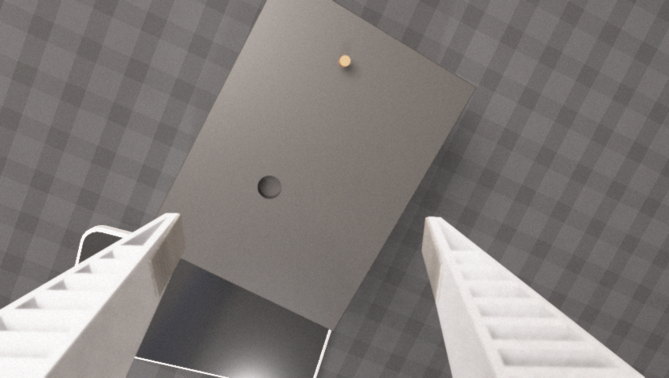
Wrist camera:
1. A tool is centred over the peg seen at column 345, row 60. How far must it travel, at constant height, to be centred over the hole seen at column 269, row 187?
Approximately 0.061m.
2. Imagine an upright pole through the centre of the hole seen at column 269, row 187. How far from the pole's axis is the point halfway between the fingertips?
Approximately 0.014m.
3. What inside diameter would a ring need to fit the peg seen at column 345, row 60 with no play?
Approximately 0.004m.
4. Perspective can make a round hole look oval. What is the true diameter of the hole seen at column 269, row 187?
Approximately 0.010m.
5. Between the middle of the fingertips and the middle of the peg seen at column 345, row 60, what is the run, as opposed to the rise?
Approximately 0.056m.
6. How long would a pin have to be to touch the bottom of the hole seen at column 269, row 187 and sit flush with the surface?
Approximately 0.007m.
